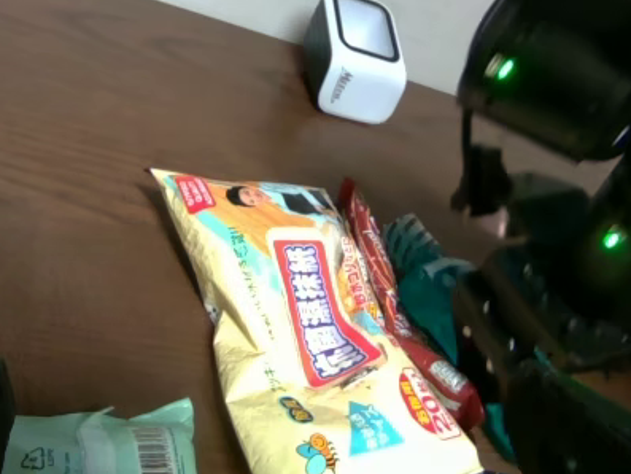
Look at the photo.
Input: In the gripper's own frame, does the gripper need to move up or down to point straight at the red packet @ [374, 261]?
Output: Move down.
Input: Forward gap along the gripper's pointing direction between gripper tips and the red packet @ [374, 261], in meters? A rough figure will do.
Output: 0.20 meters from the fingertips.
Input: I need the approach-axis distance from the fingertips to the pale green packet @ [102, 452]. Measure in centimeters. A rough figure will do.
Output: Roughly 6 centimeters.
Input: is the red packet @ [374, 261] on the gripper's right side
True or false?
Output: true
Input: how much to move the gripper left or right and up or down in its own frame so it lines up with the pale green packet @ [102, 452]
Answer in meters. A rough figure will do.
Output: Move 0.06 meters left and 0.10 meters down.
